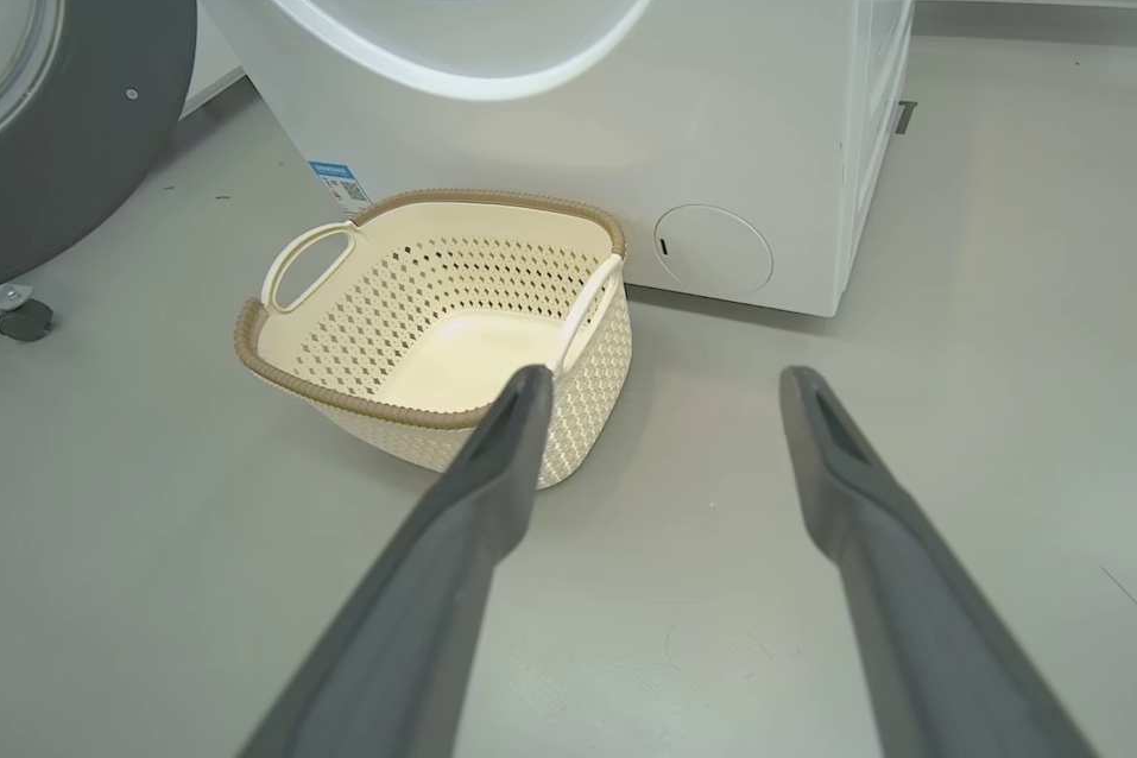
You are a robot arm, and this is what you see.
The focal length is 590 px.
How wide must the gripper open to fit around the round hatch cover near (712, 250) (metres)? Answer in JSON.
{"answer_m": 0.110}
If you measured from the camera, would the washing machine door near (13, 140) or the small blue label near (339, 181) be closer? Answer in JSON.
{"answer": "washing machine door"}
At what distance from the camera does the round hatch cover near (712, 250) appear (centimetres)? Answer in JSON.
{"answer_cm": 53.3}
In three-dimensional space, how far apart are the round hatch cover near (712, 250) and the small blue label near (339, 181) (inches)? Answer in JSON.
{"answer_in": 17.1}
